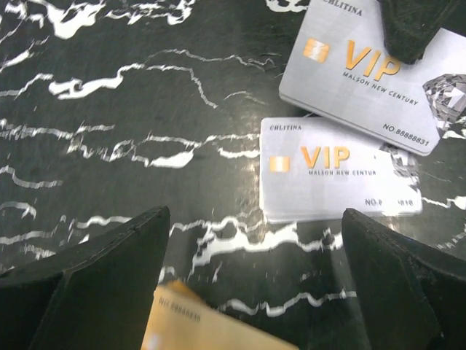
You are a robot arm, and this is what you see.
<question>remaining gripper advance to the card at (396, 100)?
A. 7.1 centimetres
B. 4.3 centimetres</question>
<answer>B. 4.3 centimetres</answer>
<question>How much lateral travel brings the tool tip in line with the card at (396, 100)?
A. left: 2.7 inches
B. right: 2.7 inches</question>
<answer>B. right: 2.7 inches</answer>
